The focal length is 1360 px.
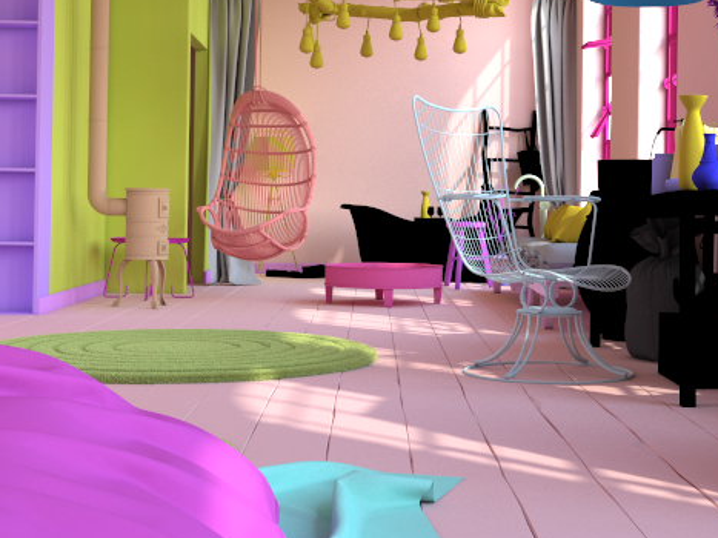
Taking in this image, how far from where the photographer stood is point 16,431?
2122mm

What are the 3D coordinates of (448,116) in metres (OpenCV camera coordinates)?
(0.94, -1.61, 14.24)

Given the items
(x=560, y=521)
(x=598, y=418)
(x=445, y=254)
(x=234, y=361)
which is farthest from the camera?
(x=445, y=254)

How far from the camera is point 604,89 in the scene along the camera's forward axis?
1193cm

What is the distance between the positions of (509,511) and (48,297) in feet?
20.6

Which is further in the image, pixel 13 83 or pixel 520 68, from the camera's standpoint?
pixel 520 68

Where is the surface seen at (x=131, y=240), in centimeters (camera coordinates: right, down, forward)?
(-156, -20, 956)

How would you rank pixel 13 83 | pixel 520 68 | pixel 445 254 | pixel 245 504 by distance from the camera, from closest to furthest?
pixel 245 504, pixel 13 83, pixel 445 254, pixel 520 68

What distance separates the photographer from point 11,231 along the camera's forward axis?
9112 mm

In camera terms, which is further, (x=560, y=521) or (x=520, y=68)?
(x=520, y=68)

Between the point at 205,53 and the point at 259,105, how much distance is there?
190cm

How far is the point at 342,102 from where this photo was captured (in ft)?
46.7

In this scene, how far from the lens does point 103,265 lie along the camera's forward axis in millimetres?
11029

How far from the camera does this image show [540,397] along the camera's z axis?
530cm

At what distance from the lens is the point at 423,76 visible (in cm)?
1422

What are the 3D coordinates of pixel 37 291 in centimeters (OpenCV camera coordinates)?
(-204, 14, 890)

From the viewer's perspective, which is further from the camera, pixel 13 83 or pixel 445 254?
pixel 445 254

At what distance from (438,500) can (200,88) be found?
929cm

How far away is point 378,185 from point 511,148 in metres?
1.44

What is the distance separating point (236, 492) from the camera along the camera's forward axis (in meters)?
2.48

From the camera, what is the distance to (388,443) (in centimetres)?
428

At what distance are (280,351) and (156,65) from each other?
203 inches

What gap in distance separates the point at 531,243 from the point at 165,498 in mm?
7548
